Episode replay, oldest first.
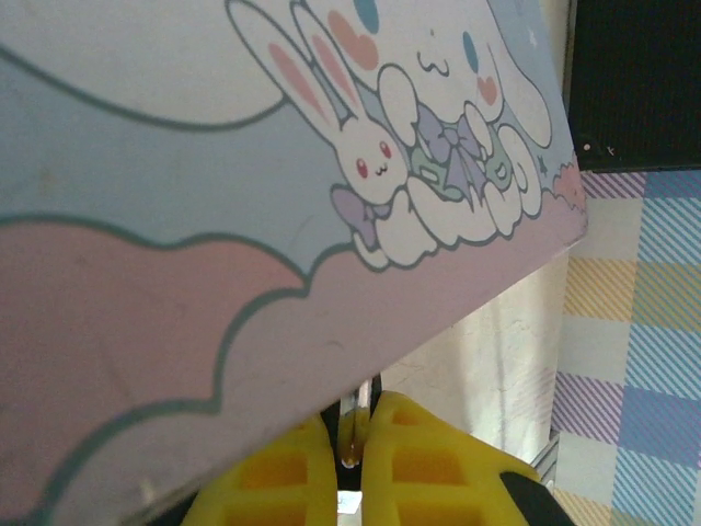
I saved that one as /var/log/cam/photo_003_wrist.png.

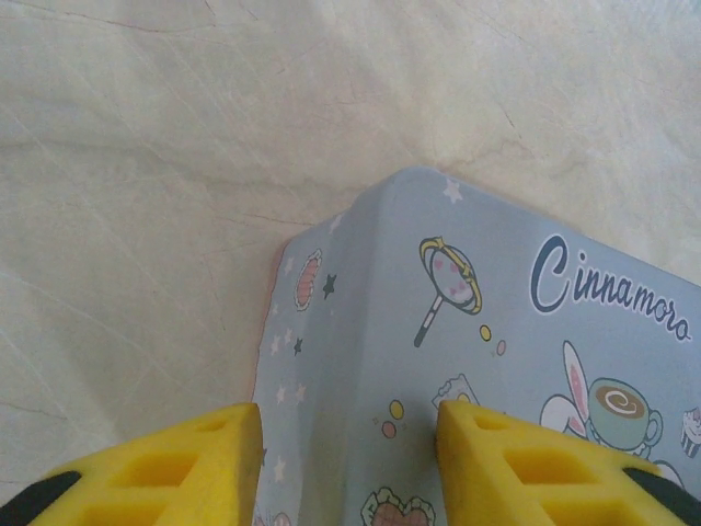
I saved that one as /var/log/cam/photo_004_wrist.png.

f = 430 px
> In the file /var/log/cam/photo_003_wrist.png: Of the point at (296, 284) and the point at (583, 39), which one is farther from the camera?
The point at (583, 39) sits farther back.
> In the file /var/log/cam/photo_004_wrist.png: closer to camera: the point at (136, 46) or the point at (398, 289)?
That's the point at (398, 289).
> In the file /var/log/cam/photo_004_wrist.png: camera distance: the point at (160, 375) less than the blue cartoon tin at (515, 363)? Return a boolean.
false
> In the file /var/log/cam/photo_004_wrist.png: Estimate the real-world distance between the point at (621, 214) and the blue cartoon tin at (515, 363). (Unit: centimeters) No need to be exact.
I get 22 centimetres.
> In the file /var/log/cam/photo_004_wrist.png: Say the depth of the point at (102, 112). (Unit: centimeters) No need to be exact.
That's 14 centimetres.
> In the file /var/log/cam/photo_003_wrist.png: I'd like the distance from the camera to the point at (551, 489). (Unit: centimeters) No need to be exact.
It's 64 centimetres away.
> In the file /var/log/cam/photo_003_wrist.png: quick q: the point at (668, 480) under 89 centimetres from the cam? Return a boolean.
true
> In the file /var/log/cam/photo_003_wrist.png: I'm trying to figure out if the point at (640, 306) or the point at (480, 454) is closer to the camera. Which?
The closer one is the point at (480, 454).
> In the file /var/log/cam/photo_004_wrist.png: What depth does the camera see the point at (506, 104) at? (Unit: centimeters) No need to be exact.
24 centimetres or so.
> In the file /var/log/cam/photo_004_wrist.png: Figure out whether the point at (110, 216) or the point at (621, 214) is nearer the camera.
The point at (110, 216), by the look of it.
